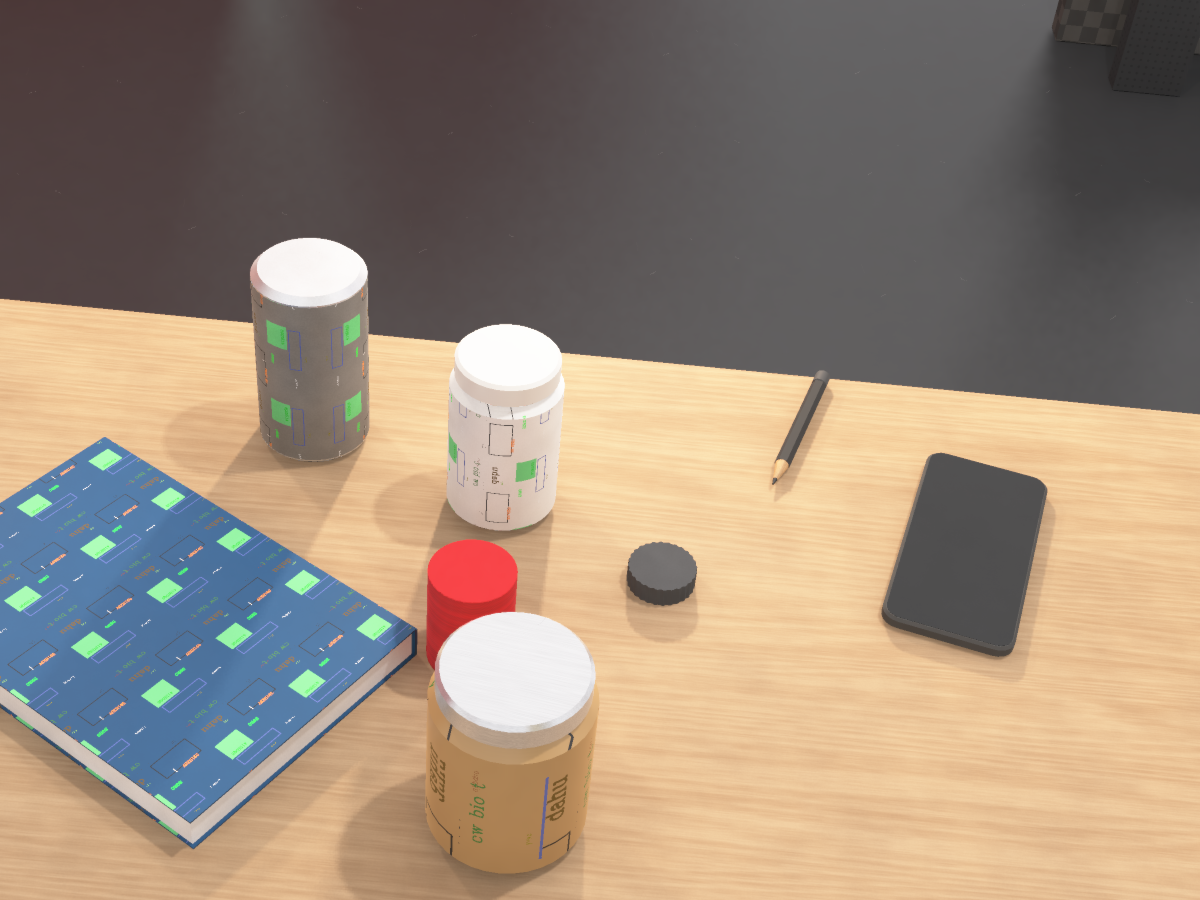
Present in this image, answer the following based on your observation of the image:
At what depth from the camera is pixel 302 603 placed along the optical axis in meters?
0.921

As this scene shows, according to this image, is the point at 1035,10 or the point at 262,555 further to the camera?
the point at 1035,10

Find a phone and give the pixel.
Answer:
[966, 555]

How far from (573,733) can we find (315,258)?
1.150 feet

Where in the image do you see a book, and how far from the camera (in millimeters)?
[174,639], 895 millimeters

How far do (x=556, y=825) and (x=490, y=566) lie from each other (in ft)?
0.489

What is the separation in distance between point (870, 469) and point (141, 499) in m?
0.438

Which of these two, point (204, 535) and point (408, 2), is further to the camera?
point (408, 2)

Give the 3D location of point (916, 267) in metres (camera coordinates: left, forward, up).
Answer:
(-0.516, 2.816, 0.297)

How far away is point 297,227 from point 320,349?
184.1cm

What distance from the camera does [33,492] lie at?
3.181 ft

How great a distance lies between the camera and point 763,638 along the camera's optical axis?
95.6 centimetres

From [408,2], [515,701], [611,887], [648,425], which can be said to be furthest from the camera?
[408,2]

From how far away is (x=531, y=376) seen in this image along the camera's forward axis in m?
0.941

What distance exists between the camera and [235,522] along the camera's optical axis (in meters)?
0.964

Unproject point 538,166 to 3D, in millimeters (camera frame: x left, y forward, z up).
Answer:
(105, 2963, 486)

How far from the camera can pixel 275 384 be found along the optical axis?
100.1 centimetres

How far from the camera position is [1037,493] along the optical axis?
1055mm

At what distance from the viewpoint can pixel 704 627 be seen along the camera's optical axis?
959mm
